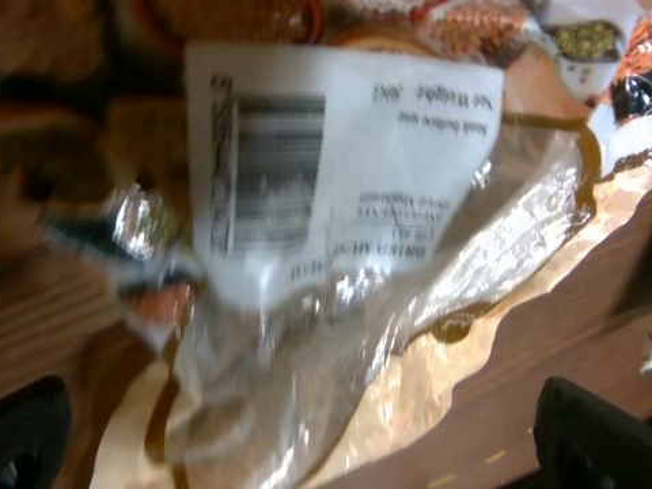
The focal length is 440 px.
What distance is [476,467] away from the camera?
286 millimetres

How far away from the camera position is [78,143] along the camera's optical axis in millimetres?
82

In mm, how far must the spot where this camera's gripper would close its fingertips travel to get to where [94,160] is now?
65

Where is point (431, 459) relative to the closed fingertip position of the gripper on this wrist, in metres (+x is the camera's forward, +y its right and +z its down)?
(0.157, 0.066, 0.088)

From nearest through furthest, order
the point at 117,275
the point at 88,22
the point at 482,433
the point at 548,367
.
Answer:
the point at 88,22 < the point at 117,275 < the point at 548,367 < the point at 482,433

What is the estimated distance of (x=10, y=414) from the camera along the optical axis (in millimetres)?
73

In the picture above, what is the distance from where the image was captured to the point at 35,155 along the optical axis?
81 mm

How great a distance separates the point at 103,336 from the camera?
0.11 meters

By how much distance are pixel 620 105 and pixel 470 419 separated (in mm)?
169

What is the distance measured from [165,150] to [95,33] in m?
0.02

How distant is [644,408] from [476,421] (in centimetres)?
16.2

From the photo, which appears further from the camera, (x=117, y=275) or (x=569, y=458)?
(x=117, y=275)

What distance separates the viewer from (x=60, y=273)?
0.324ft

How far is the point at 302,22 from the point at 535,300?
0.14 metres

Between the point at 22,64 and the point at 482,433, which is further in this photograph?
the point at 482,433

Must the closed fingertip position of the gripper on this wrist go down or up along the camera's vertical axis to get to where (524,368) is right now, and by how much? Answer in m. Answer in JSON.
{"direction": "down", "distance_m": 0.025}

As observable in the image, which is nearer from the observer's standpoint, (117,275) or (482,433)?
(117,275)

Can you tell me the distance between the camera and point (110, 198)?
0.09 m

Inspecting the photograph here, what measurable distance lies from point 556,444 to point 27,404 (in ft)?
0.32

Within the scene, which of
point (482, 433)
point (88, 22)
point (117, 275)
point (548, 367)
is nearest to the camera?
point (88, 22)

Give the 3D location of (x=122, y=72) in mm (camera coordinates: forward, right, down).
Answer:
(78, -37, -31)

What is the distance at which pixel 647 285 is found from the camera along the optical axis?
20.1 centimetres

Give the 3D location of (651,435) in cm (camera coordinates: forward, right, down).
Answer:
(6.8, 4.9, 2.9)

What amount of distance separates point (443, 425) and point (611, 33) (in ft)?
0.61

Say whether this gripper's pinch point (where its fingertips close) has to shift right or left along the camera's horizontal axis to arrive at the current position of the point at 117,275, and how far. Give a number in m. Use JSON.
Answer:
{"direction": "left", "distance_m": 0.043}

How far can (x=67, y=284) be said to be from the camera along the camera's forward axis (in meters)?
0.10

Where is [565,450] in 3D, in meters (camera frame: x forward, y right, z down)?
(0.081, 0.043, 0.037)
